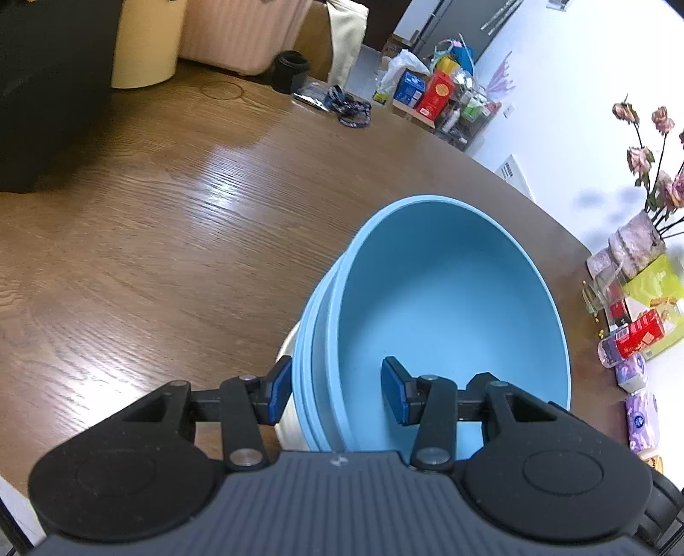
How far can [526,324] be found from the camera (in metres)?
0.171

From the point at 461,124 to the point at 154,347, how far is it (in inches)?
90.87

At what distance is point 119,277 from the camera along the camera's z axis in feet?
0.800

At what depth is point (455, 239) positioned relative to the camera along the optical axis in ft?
0.558

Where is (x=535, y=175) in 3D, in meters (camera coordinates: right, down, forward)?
(0.907, -0.519, 1.239)

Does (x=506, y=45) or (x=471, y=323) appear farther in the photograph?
(x=506, y=45)

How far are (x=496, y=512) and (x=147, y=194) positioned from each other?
1.250 ft

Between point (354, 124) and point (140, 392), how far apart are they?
0.533 metres

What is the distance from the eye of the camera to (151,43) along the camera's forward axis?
327 millimetres

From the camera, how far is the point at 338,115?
535 mm

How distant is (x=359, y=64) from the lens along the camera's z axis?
123.28 inches

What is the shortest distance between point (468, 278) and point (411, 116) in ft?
6.407

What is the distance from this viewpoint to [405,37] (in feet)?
11.418

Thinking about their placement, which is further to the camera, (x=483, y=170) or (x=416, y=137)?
(x=483, y=170)

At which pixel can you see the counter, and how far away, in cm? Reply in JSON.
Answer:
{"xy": [171, 240], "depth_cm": 28.5}

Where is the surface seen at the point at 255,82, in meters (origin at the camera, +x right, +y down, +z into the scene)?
(-0.165, -0.391, 0.508)

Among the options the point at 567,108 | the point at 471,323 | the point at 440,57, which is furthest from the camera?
the point at 440,57

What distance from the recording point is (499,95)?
1.739 metres
